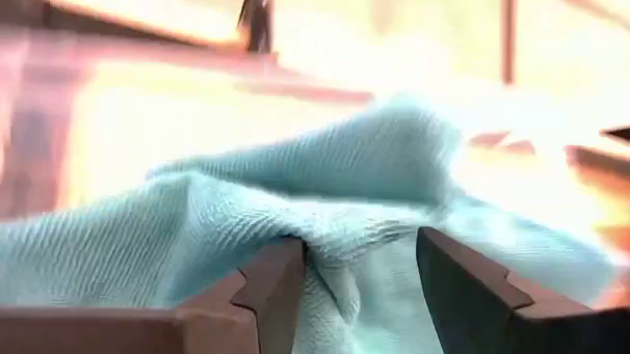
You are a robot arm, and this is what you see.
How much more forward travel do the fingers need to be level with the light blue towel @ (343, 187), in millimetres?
24mm
